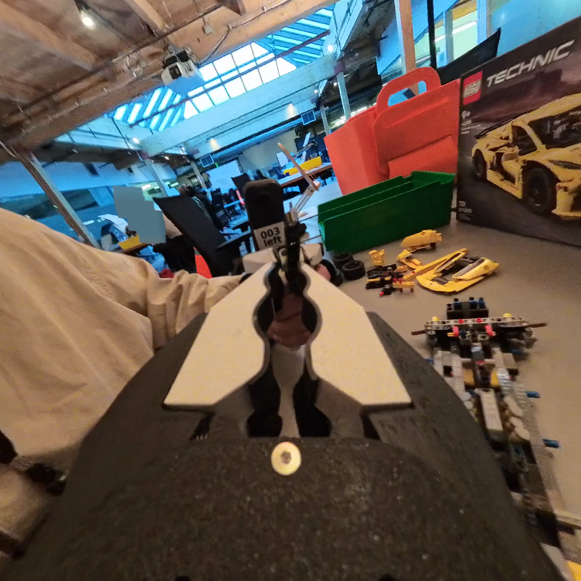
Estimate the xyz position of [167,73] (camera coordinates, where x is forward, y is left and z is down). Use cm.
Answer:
(374.6, 188.6, -333.2)

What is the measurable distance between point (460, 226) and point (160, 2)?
5243mm

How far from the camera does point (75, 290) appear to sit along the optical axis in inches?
12.41

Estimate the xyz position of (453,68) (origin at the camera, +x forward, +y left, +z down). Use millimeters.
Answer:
(1185, -793, -1077)

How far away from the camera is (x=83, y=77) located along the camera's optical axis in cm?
384.0

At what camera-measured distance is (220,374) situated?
7.1cm

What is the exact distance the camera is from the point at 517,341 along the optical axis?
9.87 inches

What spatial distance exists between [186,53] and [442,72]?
4.162 metres

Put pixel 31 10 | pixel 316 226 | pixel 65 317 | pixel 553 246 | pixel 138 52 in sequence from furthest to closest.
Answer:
1. pixel 138 52
2. pixel 31 10
3. pixel 316 226
4. pixel 553 246
5. pixel 65 317

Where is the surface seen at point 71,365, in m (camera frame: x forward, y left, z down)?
(0.268, 0.241, 0.082)

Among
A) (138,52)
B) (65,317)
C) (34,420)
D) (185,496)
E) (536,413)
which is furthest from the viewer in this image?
(138,52)

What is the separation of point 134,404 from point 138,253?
4.223m

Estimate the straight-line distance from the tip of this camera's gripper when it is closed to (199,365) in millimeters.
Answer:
91

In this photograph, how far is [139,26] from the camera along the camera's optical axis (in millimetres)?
3608

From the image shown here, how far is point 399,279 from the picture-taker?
1.265ft

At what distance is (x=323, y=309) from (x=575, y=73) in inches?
18.12

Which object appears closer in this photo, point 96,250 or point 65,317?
point 65,317

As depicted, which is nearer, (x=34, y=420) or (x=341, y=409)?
(x=341, y=409)

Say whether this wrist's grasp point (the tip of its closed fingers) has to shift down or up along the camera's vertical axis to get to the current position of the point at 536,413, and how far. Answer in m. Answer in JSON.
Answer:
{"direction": "down", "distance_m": 0.114}

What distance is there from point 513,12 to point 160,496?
6422 mm

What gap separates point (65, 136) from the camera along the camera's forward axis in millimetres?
4701

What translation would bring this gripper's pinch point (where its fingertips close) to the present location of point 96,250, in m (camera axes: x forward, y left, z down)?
(0.233, 0.307, -0.048)

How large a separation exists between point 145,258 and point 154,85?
290.9 cm

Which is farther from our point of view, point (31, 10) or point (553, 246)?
point (31, 10)

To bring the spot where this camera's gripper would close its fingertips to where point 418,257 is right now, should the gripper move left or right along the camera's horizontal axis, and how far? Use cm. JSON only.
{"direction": "right", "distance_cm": 24.9}

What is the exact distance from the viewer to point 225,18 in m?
3.788

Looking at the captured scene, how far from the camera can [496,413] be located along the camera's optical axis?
166 millimetres
